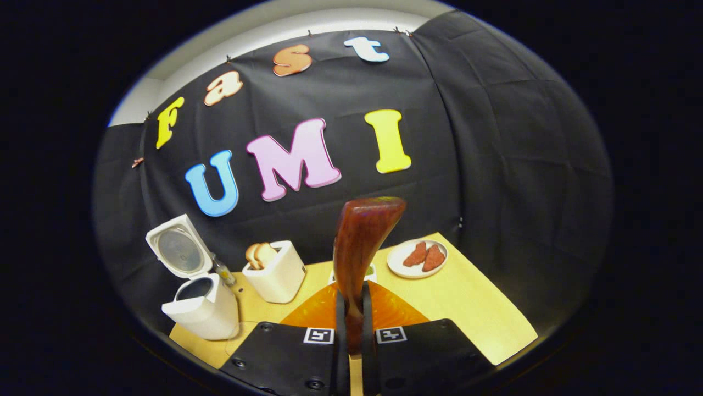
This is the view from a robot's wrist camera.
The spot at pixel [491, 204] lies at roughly 62.0 cm from the camera.
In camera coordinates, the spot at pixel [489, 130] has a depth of 52.4 cm.
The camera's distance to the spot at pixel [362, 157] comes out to 70.3 cm.
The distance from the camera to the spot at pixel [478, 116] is 54.7 cm.
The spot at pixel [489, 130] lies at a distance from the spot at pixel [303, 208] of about 91.1 cm.
